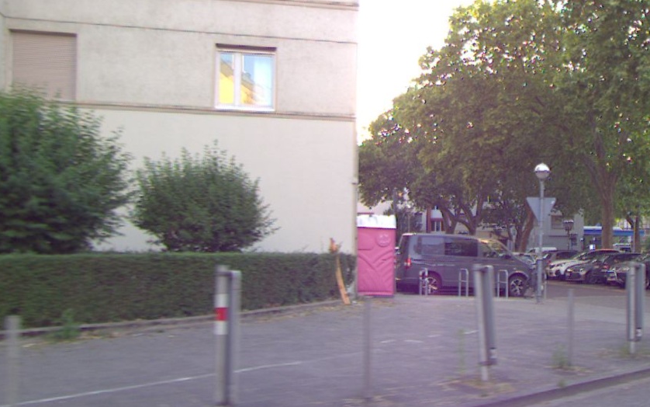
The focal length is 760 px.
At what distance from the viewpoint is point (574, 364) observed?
828 centimetres

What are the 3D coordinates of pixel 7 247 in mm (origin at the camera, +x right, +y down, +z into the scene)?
(-4884, 677, 12660)

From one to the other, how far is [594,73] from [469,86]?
23541 millimetres

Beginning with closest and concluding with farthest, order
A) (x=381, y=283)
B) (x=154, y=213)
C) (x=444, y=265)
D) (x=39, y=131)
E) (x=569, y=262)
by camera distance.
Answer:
(x=39, y=131) → (x=154, y=213) → (x=381, y=283) → (x=444, y=265) → (x=569, y=262)

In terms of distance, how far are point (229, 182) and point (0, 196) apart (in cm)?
481

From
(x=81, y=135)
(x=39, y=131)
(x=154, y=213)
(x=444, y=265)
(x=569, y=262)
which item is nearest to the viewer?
(x=39, y=131)

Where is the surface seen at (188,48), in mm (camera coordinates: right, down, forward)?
(-3542, -3947, 21139)

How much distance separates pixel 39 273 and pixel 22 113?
8.79ft

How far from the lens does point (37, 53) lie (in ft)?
68.7

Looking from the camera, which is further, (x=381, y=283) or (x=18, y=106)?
(x=381, y=283)

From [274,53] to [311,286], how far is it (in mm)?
7659

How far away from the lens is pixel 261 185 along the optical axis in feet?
69.3

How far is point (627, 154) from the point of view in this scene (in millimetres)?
41709

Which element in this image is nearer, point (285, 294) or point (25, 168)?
point (25, 168)

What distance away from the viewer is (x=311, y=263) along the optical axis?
16.0m

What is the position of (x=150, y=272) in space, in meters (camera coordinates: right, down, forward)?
(-2.62, 1.02, 12.13)

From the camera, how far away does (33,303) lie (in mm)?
10884

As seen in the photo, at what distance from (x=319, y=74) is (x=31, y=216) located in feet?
36.4

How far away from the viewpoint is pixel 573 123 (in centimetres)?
4183

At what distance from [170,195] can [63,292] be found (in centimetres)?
436

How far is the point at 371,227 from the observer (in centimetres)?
2189

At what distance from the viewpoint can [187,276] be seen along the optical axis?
12.6 metres

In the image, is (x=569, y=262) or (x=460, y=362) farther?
(x=569, y=262)
